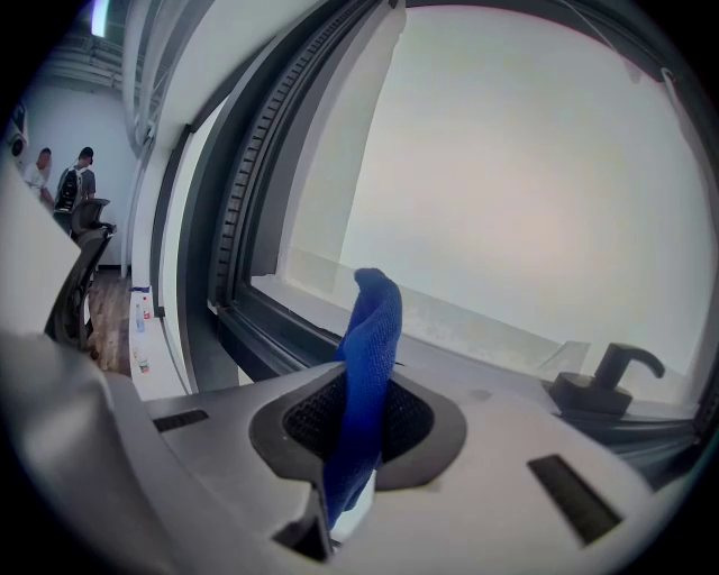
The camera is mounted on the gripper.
line length the blue cloth near (366,381) to pixel (229,379): 12 inches.
farther of pixel (483,162) and the blue cloth near (366,381): Pixel (483,162).
pixel (452,337) distance from pixel (260,155): 11 inches.
depth to pixel (260,155): 6 inches.
pixel (355,417) distance from lens: 3 inches.
